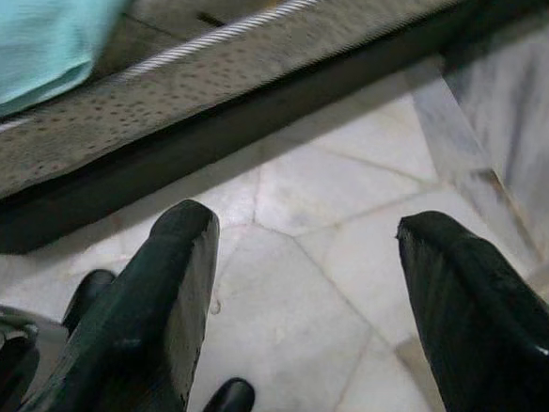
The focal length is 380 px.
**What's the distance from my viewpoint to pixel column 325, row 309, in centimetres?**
66.3 cm

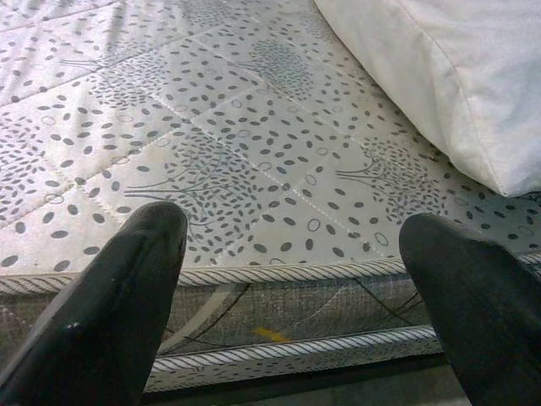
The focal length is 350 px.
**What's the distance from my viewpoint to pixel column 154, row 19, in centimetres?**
37.4 cm

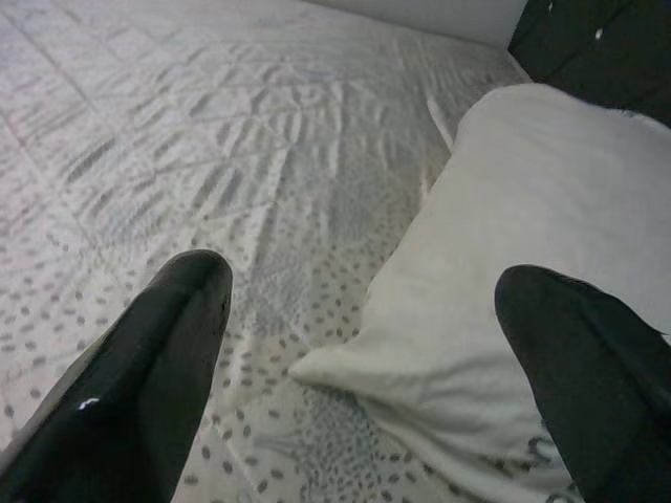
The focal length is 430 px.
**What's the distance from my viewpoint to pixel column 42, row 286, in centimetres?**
34.6 cm

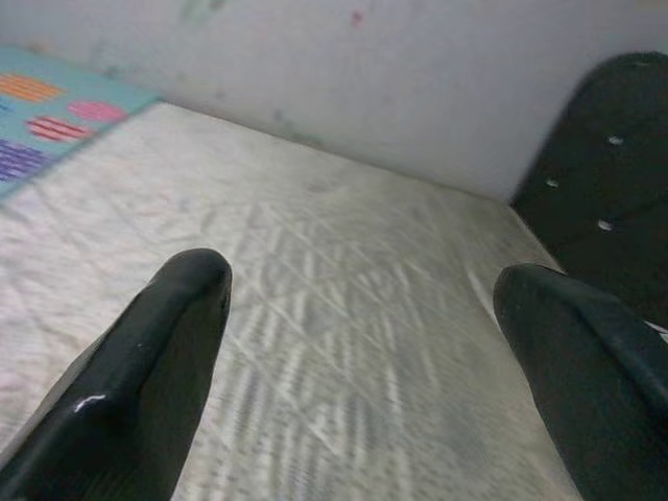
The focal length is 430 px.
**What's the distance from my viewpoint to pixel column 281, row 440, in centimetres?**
48.5 cm

